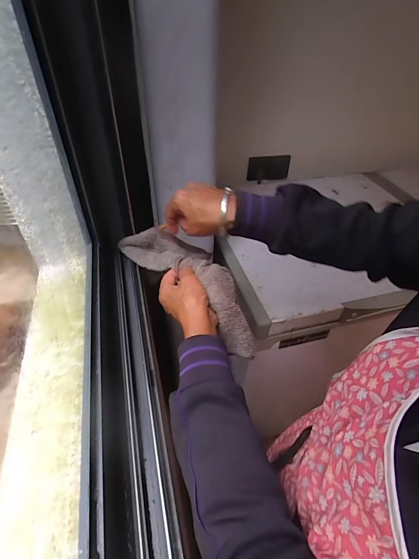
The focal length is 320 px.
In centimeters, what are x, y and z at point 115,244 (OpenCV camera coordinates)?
(-17.7, -6.6, 59.4)

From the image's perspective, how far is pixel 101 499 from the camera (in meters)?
0.27

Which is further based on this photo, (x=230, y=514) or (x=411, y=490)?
(x=230, y=514)

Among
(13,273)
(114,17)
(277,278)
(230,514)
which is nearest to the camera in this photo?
(230,514)

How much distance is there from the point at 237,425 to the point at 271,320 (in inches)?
16.69

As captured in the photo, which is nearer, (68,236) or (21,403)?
(21,403)

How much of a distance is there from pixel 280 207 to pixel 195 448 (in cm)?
29.2

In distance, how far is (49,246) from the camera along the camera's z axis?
58.6cm

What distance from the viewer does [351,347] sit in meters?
1.09

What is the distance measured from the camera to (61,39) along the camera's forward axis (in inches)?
15.49

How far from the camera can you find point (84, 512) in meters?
0.26

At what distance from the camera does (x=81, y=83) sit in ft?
1.41

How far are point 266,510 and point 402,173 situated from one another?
4.835ft

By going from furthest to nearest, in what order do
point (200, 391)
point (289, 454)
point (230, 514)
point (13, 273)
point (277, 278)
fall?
point (13, 273)
point (277, 278)
point (289, 454)
point (200, 391)
point (230, 514)

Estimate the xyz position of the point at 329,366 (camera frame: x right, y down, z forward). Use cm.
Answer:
(42.7, 31.0, 111.2)

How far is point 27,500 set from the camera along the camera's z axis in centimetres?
33.7

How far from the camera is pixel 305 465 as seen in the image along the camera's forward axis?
1.068ft

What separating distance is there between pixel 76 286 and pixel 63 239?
0.299ft

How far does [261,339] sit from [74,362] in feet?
1.42

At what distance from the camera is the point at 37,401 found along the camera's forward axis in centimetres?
42.1

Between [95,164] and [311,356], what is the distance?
90.9 centimetres

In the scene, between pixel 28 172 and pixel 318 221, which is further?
pixel 28 172

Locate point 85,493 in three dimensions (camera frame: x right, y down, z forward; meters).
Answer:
(-0.107, 0.184, 0.267)
